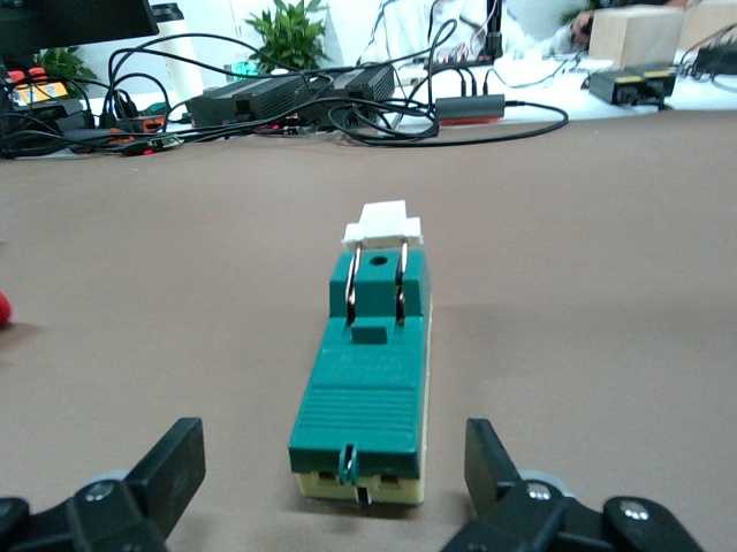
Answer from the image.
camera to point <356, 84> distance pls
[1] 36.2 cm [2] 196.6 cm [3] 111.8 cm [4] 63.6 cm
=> [4] 63.6 cm
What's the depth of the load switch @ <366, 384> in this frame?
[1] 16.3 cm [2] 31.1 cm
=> [1] 16.3 cm
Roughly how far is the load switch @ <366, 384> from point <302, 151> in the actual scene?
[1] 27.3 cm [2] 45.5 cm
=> [2] 45.5 cm
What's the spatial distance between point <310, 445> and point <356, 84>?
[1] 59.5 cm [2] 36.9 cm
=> [1] 59.5 cm
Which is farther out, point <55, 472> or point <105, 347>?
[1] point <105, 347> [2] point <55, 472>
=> [1] point <105, 347>
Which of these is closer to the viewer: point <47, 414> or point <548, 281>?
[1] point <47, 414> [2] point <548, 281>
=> [1] point <47, 414>
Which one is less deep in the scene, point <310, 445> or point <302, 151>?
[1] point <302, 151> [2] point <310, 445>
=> [2] point <310, 445>
